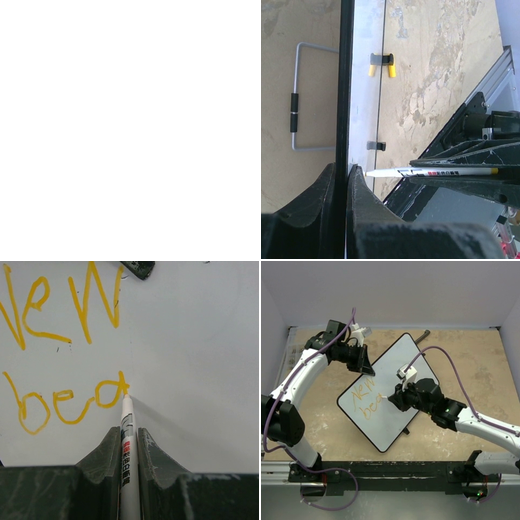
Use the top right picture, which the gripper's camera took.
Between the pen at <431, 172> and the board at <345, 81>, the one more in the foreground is the board.
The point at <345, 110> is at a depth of 10.6 cm.
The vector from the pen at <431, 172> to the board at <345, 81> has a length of 15.2 cm.
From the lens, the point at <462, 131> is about 61.6 cm away.
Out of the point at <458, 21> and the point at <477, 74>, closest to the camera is the point at <458, 21>.
